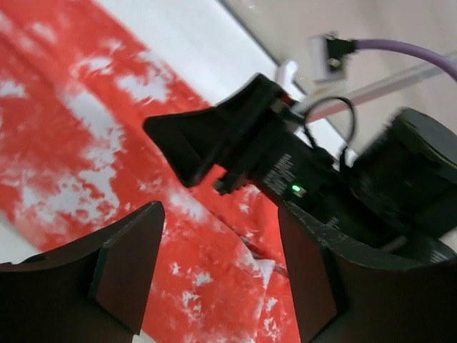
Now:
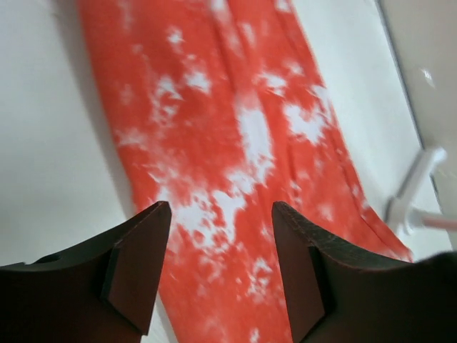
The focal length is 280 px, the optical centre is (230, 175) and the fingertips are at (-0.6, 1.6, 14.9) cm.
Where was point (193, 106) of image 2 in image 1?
[18, 111]
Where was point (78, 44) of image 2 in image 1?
out of view
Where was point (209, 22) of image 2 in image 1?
out of view
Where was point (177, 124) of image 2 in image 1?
[11, 132]
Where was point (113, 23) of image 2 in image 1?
out of view
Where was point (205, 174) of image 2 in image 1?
[62, 163]
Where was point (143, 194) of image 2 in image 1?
[6, 199]
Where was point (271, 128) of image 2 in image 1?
[107, 103]
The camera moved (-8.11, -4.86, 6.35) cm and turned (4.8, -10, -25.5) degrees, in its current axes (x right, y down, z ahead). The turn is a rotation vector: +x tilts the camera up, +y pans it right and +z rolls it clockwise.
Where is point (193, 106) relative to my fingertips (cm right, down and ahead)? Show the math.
In image 1: (18, 111)
Lens distortion: small
Corrected for the turn = (18, 111) rotated by (-4.8, 10, 25.5) degrees = (125, 75)
Disparity in x = 125 − 193 = -68 px
Pixels from centre = 125 − 230 = -105 px
Depth = (focal length × move right − pixels from centre × move ahead) / disparity = (280 × (-8.11) − (-105) × 6.35) / (-68) = (-2270.8 − (-666.75)) / (-68) = -1604.05 / (-68) = 23.6 cm
Right of the camera = (x − centre x) × depth / focal length = (193 − 230) × 23.6 / 280 = -3.1 cm
Down from the camera = (y − centre y) × depth / focal length = (106 − 175) × 23.6 / 280 = -5.8 cm
From the fingertips = (right, down, depth) − fingertips = (-3.1, -5.8, 23.6) − (-0.6, 1.6, 14.9) = (-2.5, -7.4, 8.7) cm
Between the fingers? no
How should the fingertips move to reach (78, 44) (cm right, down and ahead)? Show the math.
In image 1: out of view, so can't triangulate
Depth by eye ≈ 19.8 cm
Right of the camera ≈ -10.9 cm
Down from the camera ≈ -9.4 cm
From the fingertips = (right, down, depth) − fingertips = (-10.9, -9.4, 19.8) − (-0.6, 1.6, 14.9) = (-10.3, -11.0, 4.9) cm
Between the fingers? no
